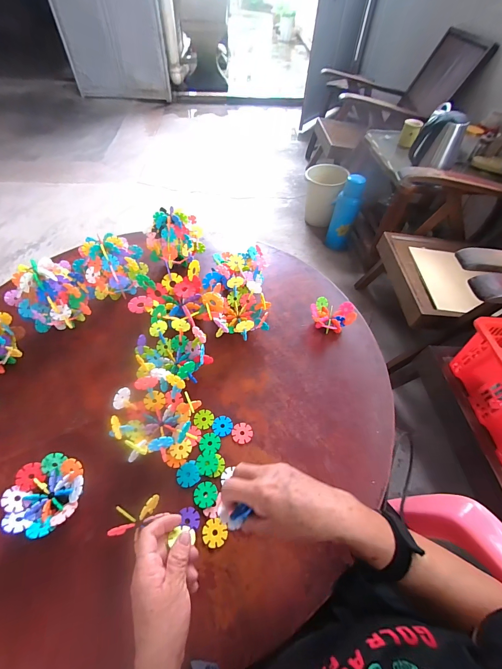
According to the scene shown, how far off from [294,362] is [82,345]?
398 millimetres

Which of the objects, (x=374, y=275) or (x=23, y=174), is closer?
(x=374, y=275)

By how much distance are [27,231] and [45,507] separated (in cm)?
157.7

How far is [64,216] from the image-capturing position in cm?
152.5

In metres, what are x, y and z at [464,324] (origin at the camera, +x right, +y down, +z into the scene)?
(0.623, -0.030, 0.854)

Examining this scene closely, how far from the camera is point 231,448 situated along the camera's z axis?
0.443 metres

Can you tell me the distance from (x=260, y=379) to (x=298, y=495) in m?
0.241

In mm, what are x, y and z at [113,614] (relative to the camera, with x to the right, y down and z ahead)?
(-152, 310, 323)

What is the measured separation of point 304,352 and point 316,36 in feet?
7.872

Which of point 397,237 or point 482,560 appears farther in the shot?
point 397,237

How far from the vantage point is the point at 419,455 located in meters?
0.925

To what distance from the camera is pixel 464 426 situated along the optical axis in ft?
2.274

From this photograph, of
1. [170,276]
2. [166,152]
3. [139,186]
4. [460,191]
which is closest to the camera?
[170,276]

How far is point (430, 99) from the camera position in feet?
4.699

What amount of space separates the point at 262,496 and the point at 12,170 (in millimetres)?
2409

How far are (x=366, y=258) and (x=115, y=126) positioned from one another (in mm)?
2018

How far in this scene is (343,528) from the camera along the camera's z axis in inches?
10.82

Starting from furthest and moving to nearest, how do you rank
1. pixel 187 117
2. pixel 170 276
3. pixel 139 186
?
pixel 187 117 → pixel 139 186 → pixel 170 276

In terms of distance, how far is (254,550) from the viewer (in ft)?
1.204

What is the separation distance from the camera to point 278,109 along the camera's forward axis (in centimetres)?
226.2

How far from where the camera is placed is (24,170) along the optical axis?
181.1cm

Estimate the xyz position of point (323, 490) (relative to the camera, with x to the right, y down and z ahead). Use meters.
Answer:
(0.074, 0.161, 0.301)

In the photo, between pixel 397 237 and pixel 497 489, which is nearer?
pixel 497 489
